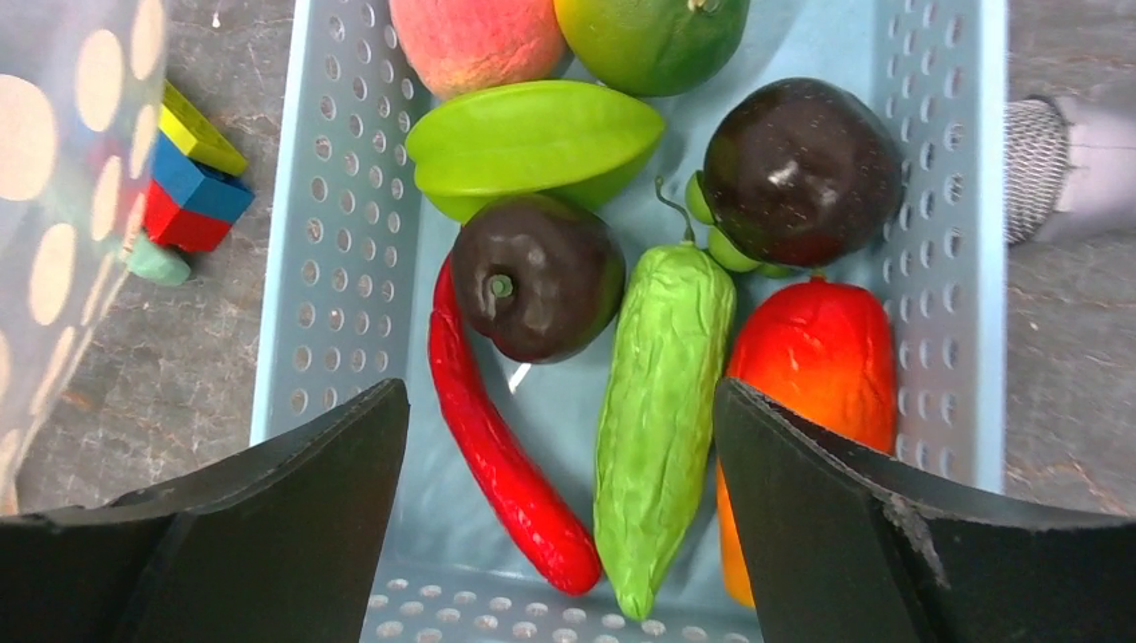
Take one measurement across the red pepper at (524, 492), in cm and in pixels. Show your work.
Physical span ≈ 12.3 cm
Edges: (432, 310), (576, 593)
Span in pixels = √((576 - 432)² + (593 - 310)²) = 318 px
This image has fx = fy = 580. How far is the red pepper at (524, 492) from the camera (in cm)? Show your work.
Depth = focal length × physical span / span in pixels = 580 × 12.3 / 318 = 22.4 cm
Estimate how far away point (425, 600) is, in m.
0.223
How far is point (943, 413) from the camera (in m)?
0.154
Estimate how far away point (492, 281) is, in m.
0.197
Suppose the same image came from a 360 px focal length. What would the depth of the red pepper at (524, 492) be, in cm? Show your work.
Depth = focal length × physical span / span in pixels = 360 × 12.3 / 318 = 13.9 cm
